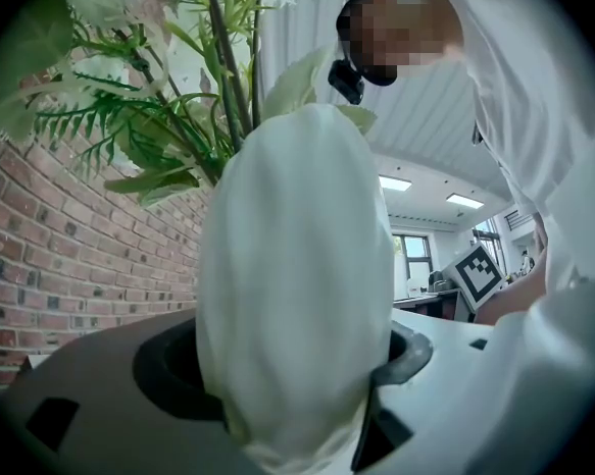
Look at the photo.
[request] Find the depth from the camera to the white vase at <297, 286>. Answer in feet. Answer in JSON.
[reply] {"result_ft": 0.2}
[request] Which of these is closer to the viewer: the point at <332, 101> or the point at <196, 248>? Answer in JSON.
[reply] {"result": "point at <196, 248>"}
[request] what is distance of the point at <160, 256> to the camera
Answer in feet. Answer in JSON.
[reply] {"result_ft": 2.1}
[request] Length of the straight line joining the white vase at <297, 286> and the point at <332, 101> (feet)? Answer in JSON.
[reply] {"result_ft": 6.6}
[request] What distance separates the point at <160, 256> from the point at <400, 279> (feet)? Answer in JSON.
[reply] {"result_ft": 13.1}
